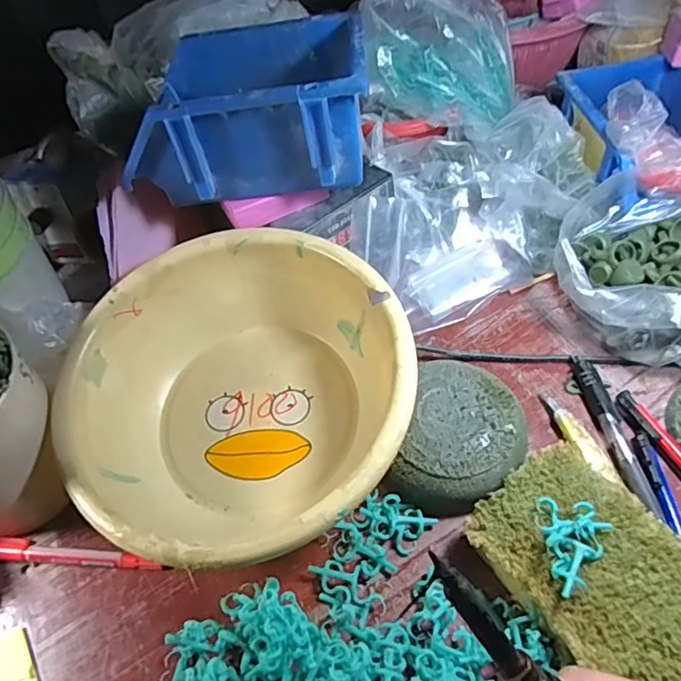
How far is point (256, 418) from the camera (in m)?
0.330
